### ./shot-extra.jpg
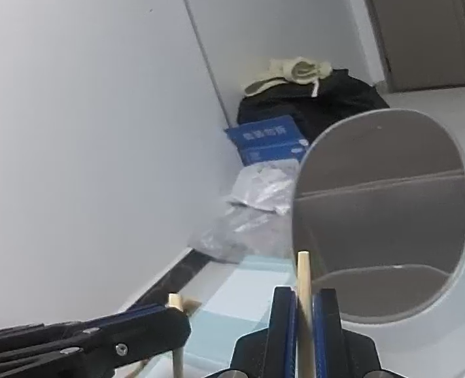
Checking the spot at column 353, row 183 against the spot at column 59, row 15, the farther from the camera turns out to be the spot at column 59, row 15.
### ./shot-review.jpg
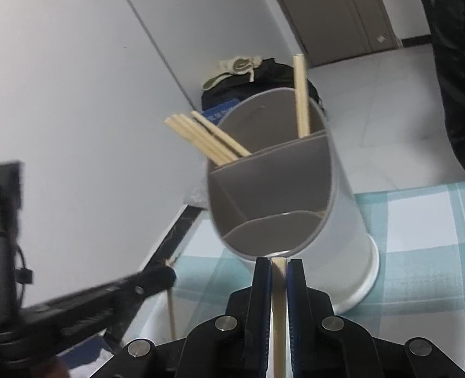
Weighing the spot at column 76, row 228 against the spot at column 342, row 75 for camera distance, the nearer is the spot at column 76, row 228.
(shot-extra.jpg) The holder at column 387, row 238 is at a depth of 23 cm.
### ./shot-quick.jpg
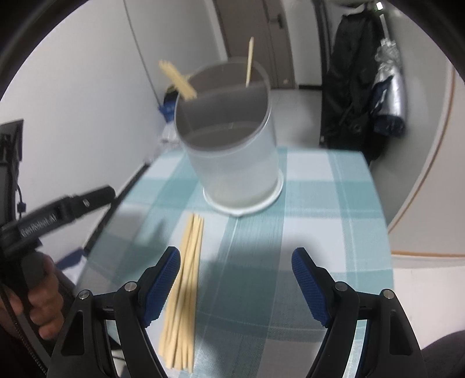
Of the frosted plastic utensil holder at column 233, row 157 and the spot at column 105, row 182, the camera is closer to the frosted plastic utensil holder at column 233, row 157.
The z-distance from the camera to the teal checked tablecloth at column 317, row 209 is 22 cm.
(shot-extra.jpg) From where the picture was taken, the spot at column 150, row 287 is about 120 cm away.
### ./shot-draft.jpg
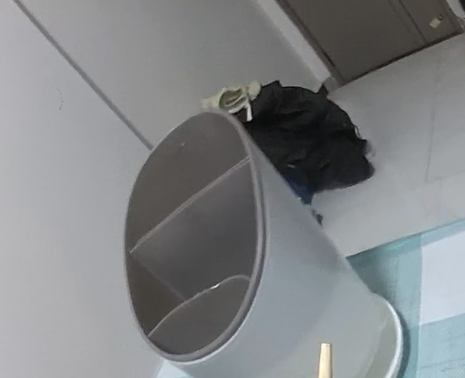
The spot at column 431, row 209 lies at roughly 98 cm from the camera.
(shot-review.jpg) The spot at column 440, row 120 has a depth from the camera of 94 cm.
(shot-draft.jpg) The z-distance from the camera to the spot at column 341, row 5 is 224 cm.
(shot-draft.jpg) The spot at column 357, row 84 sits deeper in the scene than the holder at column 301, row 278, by 217 cm.
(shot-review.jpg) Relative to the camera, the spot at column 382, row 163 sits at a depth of 95 cm.
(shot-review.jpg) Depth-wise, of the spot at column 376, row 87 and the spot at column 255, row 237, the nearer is the spot at column 255, row 237.
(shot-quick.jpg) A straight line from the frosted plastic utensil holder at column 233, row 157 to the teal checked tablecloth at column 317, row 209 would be 13 cm long.
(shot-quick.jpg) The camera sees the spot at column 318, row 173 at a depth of 26 cm.
